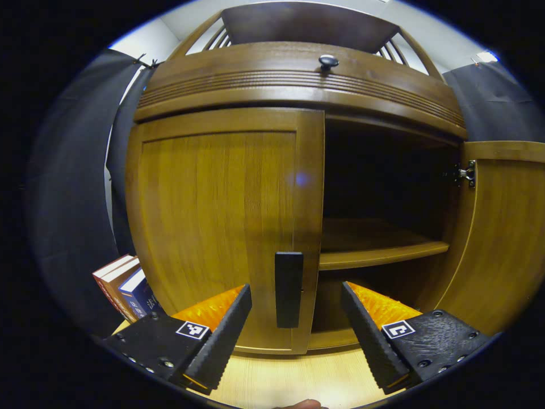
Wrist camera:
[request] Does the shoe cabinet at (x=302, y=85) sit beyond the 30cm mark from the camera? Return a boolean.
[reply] false
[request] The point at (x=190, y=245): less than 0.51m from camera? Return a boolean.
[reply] true
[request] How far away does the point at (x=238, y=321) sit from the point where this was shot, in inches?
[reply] About 4.0in.
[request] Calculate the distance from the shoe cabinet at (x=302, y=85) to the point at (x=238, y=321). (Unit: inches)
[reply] About 10.5in, straight-line.
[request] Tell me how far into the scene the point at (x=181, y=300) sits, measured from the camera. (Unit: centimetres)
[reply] That's 25.6cm.
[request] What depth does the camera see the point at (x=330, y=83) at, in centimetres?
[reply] Around 16.6cm.
